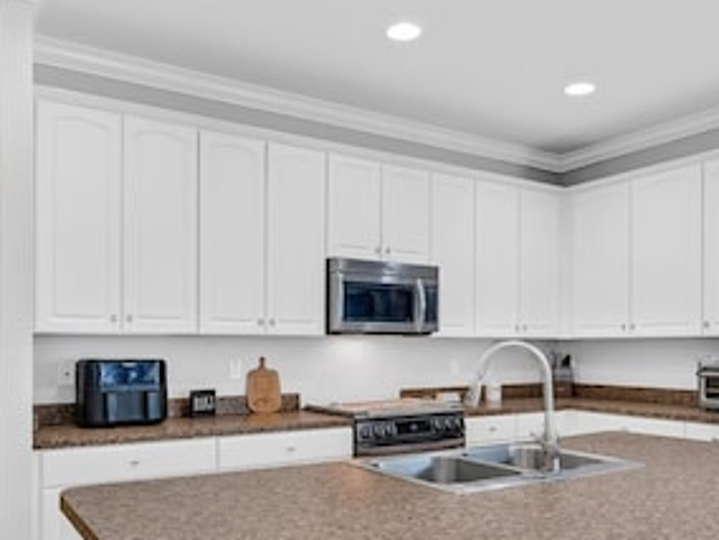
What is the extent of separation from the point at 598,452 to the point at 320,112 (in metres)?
2.69

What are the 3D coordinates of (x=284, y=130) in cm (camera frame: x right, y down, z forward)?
(-42, -78, 421)

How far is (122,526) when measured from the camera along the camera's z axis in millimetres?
1413

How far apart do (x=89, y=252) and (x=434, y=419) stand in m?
1.99

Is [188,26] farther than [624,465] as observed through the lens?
Yes

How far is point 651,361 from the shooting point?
190 inches

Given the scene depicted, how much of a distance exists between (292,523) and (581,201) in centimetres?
417

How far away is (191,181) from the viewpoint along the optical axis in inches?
145

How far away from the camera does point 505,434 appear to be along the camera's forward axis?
14.2ft

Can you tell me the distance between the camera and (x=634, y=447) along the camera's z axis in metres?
2.38

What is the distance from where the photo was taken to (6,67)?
2.87 metres

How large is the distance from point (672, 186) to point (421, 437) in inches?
86.2

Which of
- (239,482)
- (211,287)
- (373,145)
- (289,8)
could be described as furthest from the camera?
(373,145)

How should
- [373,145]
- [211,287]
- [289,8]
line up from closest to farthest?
[289,8]
[211,287]
[373,145]

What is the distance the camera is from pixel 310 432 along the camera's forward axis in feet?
11.8

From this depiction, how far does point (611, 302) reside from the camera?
4.77 metres

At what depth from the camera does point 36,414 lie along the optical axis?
3392mm

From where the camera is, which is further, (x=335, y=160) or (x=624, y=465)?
(x=335, y=160)

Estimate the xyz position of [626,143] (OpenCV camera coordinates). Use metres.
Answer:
(1.78, -0.82, 4.88)

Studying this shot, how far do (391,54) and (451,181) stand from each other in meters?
1.24

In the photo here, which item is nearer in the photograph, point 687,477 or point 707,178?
point 687,477

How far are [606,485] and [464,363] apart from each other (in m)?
3.23

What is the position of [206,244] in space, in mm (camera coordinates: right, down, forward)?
(-777, -117, 3702)
